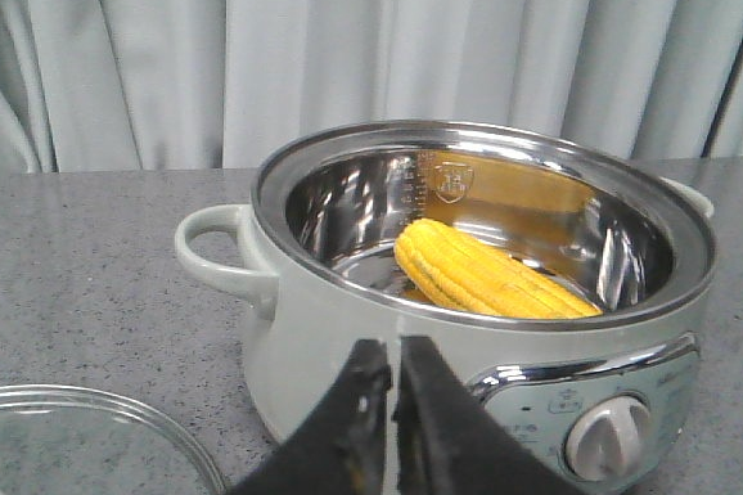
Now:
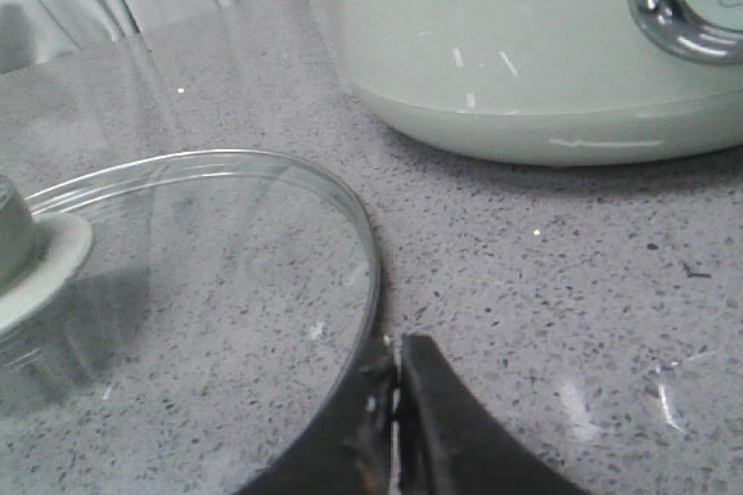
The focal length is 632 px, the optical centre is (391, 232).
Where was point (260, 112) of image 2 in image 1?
[160, 339]
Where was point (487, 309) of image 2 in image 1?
out of view
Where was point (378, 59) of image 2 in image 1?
[271, 411]
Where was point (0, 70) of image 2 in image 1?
out of view
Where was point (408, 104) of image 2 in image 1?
hidden
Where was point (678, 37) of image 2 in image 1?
hidden
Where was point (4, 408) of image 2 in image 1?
out of view
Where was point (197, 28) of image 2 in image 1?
[116, 191]
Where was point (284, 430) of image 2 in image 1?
out of view
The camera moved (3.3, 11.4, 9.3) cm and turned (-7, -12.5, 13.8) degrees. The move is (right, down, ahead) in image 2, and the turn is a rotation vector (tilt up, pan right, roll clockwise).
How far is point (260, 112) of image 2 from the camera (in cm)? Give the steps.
In image 1: (160, 339)
Lens distortion: small
Corrected for the turn = (160, 339) rotated by (7, 12.5, -13.8) degrees = (329, 291)
Parallax in y = 291 - 112 = 179 px
Pixels from centre = 291 - 232 = 59 px
Depth = (focal length * move down - pixels from centre * move ahead) / parallax = (632 * 11.4 - 59 * 9.3) / 179 = (7204.8 - 548.7) / 179 = 6656.1 / 179 = 37.2 cm
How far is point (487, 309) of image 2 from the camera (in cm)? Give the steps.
In image 1: out of view, so can't triangulate
Depth: about 19.7 cm
